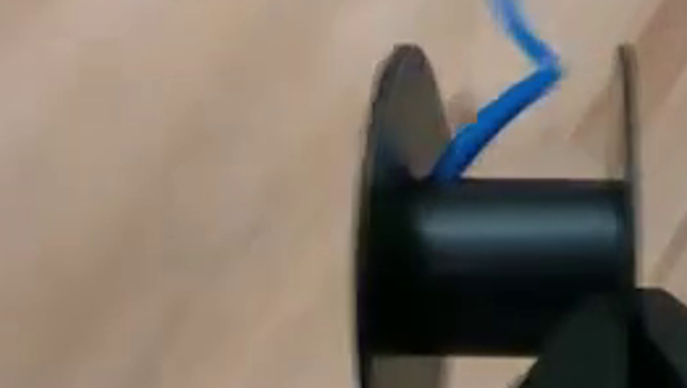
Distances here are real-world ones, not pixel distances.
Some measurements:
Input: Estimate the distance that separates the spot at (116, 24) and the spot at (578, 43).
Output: approximately 8 inches
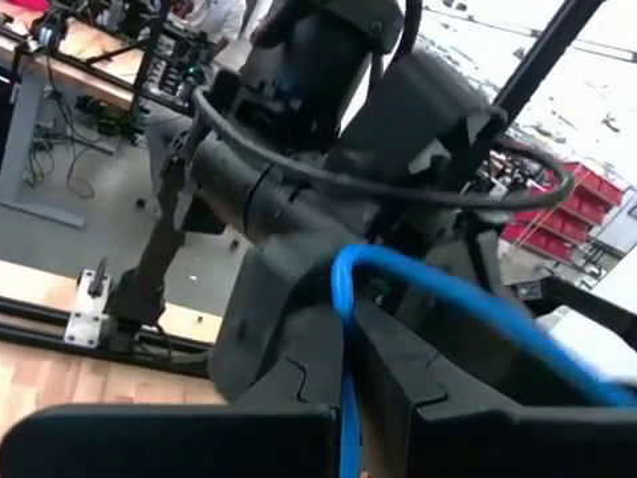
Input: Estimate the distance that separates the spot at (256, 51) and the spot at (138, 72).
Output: approximately 79 inches
